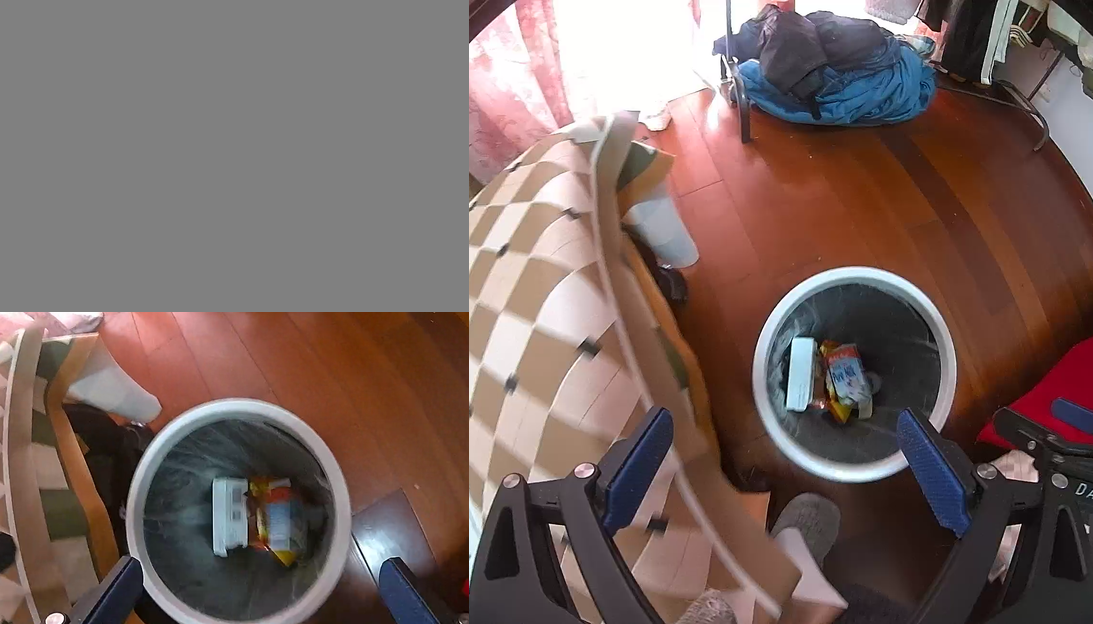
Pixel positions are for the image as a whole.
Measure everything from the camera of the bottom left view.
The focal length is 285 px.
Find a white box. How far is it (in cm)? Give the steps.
Pixel: (228, 518)
Edges: (230, 477), (230, 550)
Span in pixels = 550 - 477 = 73 px
Actual span: about 11.1 cm
Distance from the camera = focal length * actual span / span in pixels = 285 * 11.1 / 73 = 43.3 cm
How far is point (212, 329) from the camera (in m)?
0.613
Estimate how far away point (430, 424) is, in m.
0.456
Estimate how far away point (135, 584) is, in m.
0.104
